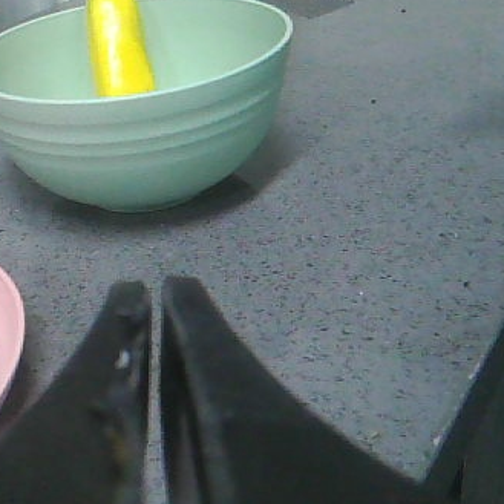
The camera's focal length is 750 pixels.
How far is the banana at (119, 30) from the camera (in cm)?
51.0
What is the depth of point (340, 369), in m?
0.326
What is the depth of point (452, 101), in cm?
56.8
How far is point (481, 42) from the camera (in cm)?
67.6
